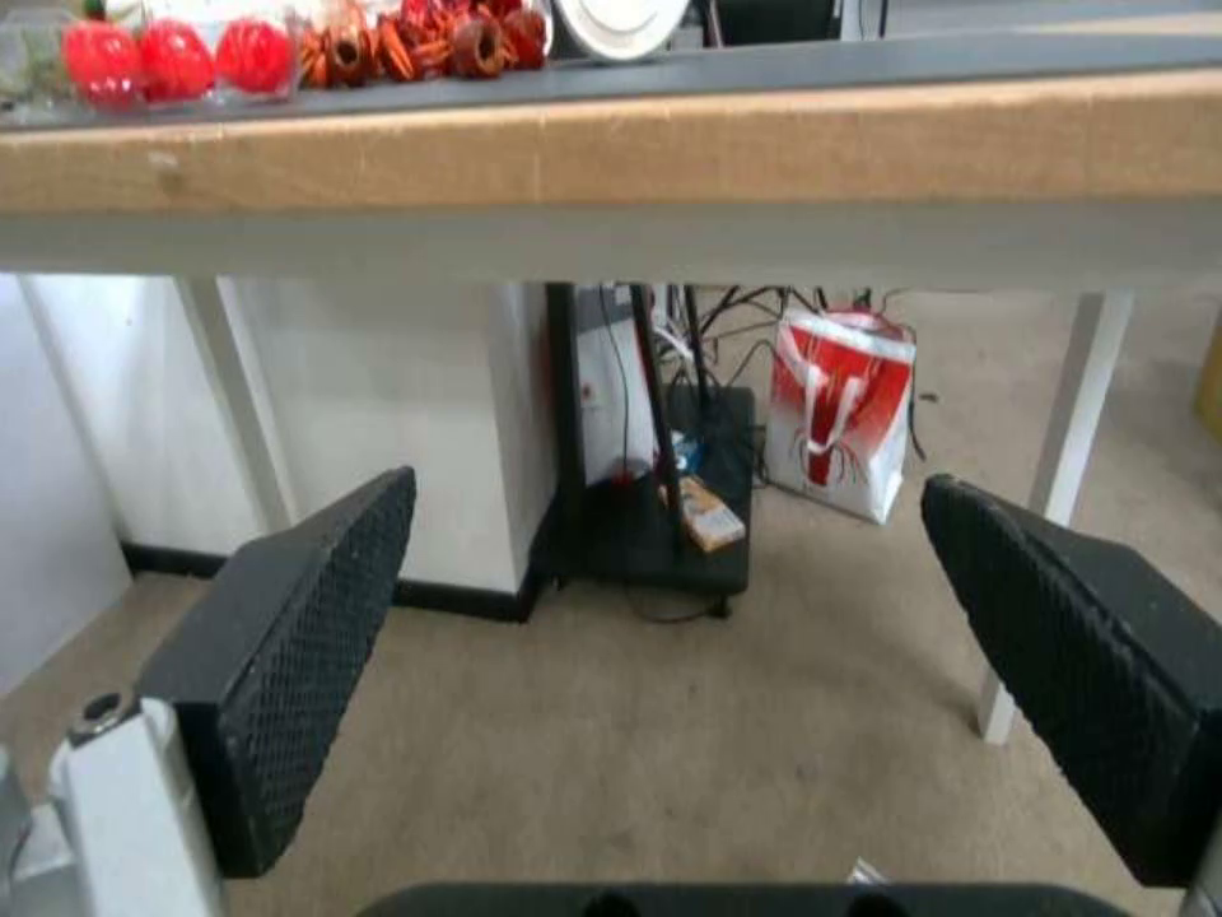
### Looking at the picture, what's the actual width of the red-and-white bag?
About 0.28 m

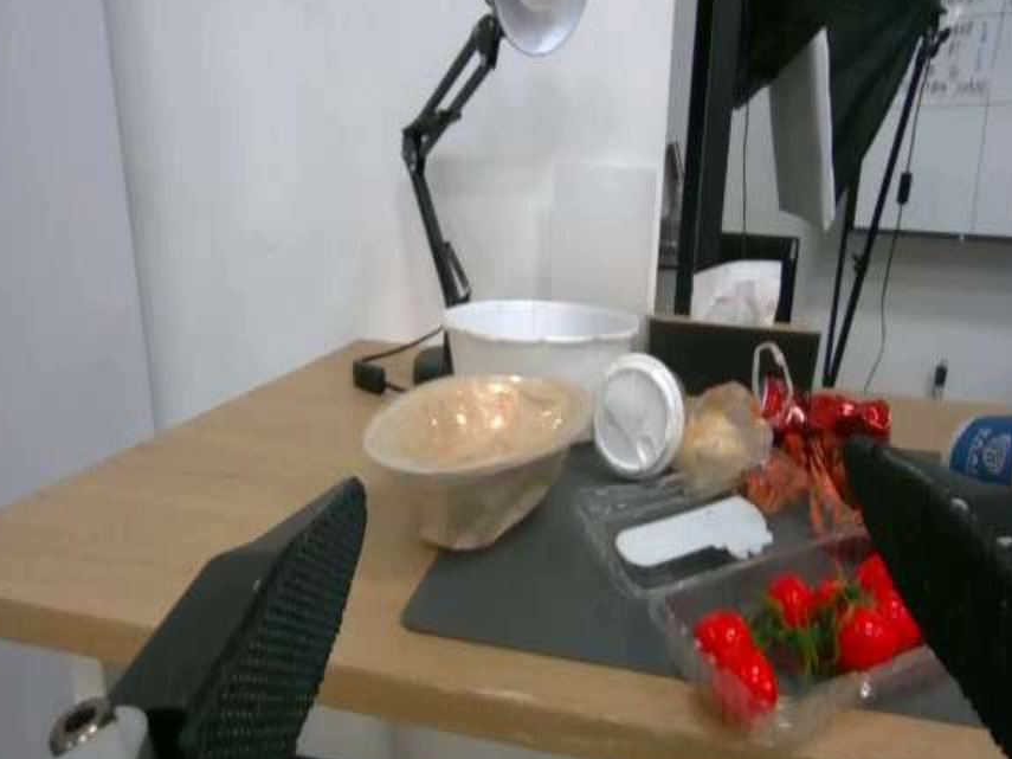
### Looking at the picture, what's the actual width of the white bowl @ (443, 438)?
About 0.12 m

